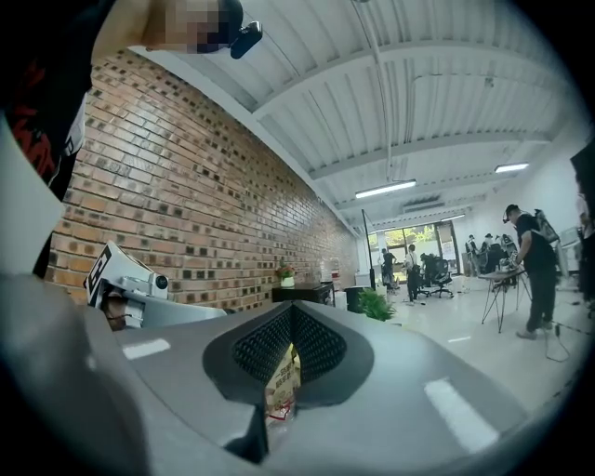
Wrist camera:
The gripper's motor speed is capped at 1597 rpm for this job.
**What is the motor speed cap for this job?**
1597 rpm

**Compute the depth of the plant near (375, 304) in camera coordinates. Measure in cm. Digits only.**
68.5

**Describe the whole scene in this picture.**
A fisheye view looks out over a grey gripper in a bright room with a brick wall on the left and a white ribbed ceiling. Several people are standing further back, one of them at a table on the right. Part of another person is close to the camera at the upper left.

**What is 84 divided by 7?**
84 divided by 7 is 12.

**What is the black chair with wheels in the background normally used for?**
Sitting on

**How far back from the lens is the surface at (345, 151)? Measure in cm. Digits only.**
201.5

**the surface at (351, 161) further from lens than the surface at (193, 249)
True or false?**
true

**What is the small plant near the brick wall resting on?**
A dark table or cabinet

